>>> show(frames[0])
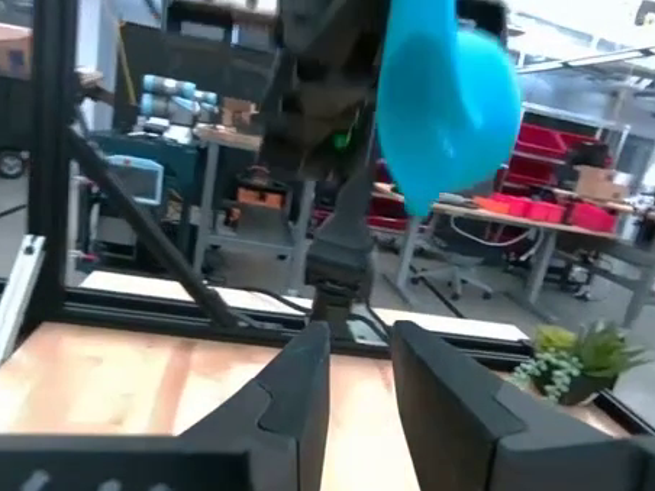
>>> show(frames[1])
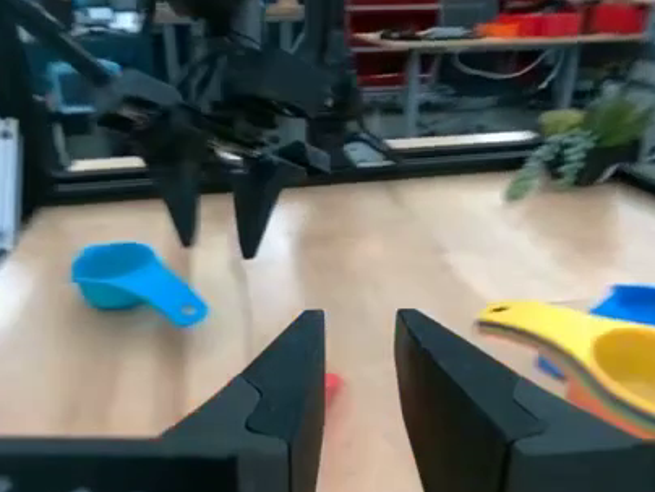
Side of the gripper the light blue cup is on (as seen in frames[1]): left
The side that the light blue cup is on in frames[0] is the right.
